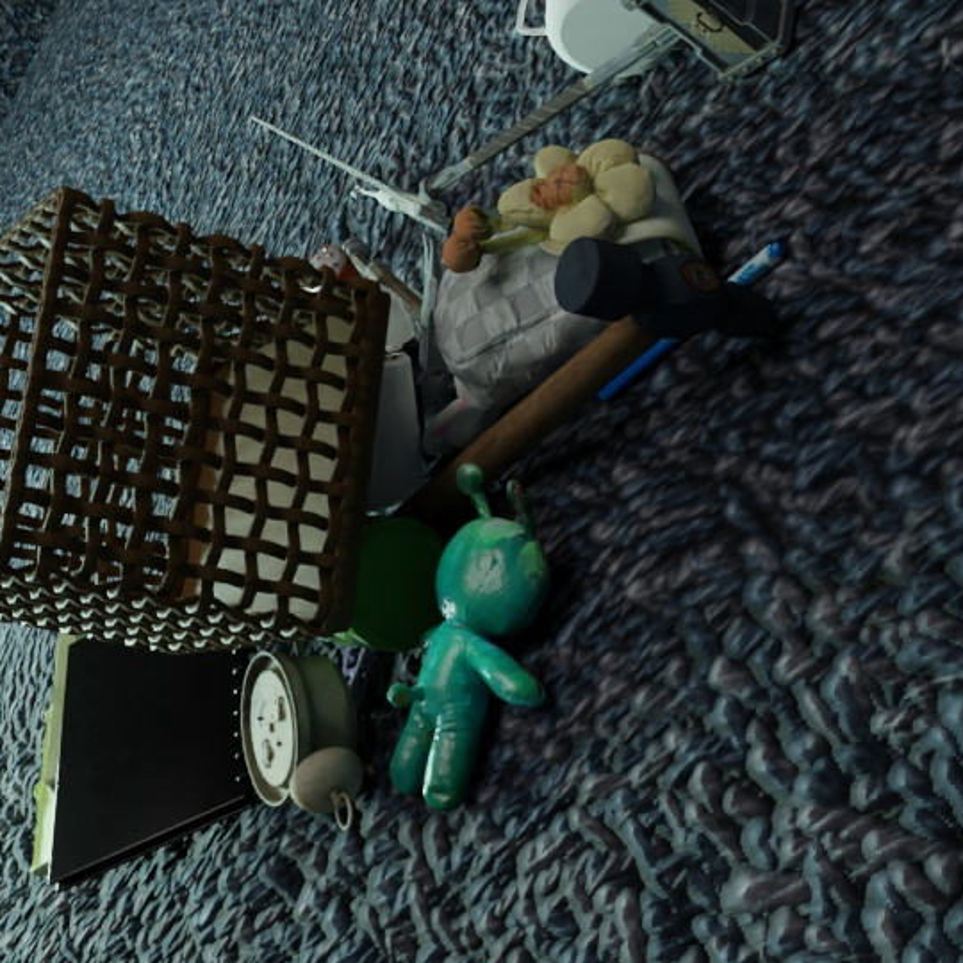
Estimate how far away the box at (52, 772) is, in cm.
135.8
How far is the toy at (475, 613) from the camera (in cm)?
92.5
